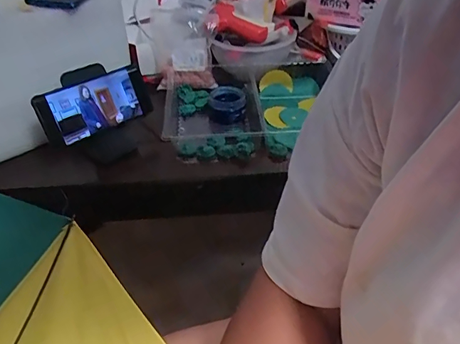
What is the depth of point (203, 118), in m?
0.64
